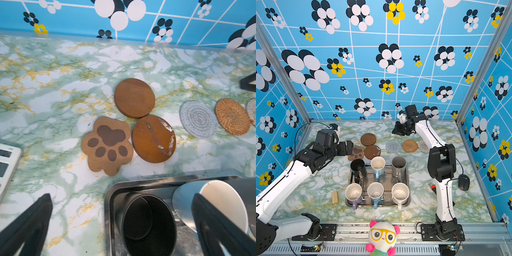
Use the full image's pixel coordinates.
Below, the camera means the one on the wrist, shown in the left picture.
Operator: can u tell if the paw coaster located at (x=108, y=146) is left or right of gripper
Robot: left
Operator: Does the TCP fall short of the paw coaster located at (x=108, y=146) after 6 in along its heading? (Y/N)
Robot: Y
